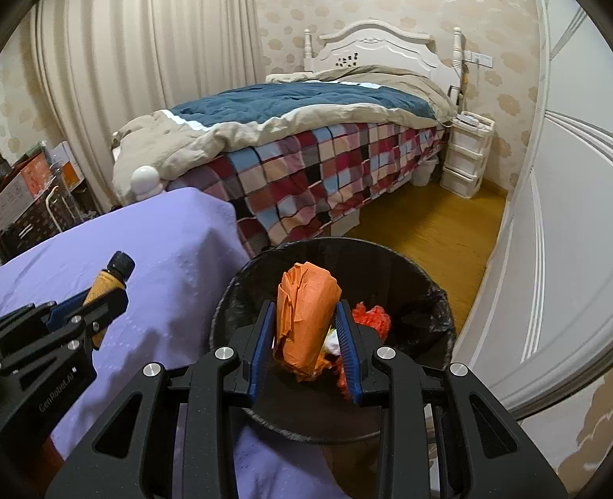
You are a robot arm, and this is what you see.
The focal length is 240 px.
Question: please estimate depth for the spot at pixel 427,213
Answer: About 1.310 m

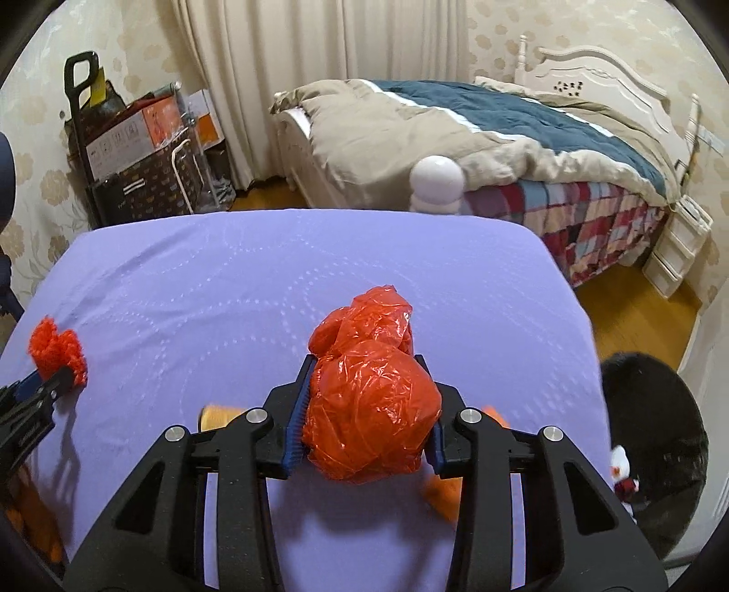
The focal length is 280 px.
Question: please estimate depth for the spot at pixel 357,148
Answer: About 0.387 m

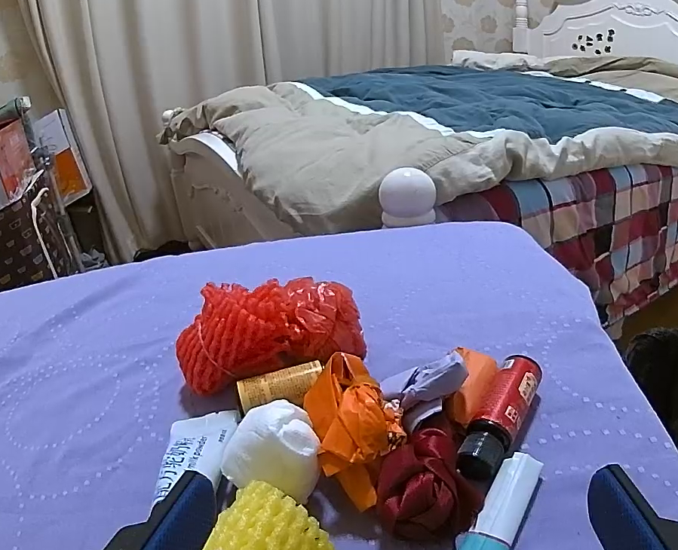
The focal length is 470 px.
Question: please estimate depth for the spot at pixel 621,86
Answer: About 1.499 m

